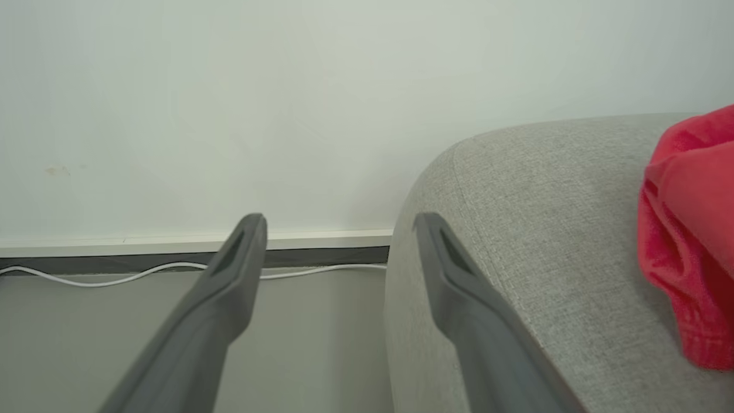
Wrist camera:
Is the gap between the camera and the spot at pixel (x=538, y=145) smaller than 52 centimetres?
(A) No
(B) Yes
(B)
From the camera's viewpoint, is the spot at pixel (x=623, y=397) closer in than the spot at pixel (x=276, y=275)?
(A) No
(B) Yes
(B)
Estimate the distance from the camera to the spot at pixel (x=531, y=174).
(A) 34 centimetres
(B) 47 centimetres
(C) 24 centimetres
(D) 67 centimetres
(C)
